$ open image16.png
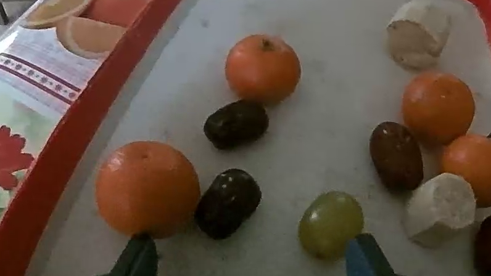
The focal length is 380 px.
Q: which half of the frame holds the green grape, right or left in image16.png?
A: right
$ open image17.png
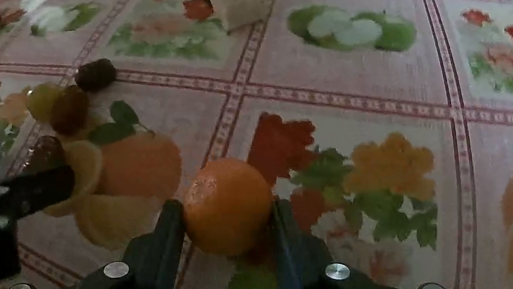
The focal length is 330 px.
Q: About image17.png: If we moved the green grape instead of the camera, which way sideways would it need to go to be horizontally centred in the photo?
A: right
